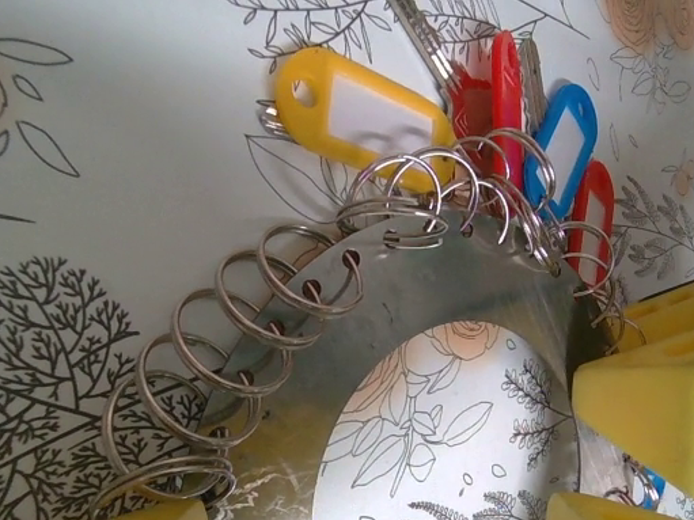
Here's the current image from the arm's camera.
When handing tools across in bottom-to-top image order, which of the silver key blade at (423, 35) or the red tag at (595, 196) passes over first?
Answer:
the red tag
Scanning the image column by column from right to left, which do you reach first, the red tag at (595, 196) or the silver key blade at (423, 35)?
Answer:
the red tag
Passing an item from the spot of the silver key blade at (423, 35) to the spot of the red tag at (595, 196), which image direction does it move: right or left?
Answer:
right
